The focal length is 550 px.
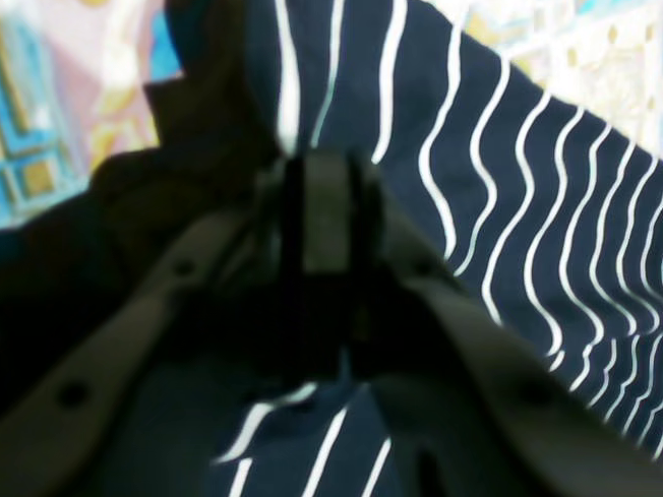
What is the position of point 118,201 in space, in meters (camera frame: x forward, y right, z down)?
(0.118, -0.046, -0.010)

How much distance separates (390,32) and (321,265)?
80mm

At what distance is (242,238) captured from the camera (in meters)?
0.096

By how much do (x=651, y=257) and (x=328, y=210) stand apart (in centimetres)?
22.5

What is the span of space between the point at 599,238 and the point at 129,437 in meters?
0.216

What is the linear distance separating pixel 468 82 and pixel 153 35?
0.094 metres

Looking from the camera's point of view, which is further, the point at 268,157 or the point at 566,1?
the point at 566,1

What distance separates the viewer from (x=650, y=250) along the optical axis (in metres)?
0.264

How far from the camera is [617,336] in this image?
0.839 ft

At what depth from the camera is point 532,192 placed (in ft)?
0.646

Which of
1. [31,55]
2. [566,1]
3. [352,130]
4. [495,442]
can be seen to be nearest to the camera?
[495,442]

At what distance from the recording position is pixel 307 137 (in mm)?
133

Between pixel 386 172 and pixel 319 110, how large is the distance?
29 mm

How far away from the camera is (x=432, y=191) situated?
0.167m

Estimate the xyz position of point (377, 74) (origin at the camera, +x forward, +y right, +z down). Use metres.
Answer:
(0.144, 0.012, -0.046)

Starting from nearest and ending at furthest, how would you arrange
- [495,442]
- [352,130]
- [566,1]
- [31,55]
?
1. [495,442]
2. [31,55]
3. [352,130]
4. [566,1]

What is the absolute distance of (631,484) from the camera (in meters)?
0.058

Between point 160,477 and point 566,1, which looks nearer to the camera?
point 160,477

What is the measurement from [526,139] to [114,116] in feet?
0.441

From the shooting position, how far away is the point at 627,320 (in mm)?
259

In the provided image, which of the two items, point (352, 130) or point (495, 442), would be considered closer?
point (495, 442)

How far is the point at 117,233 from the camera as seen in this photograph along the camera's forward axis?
11.9 cm

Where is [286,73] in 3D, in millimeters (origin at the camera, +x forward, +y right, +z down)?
(126, -11, -41)
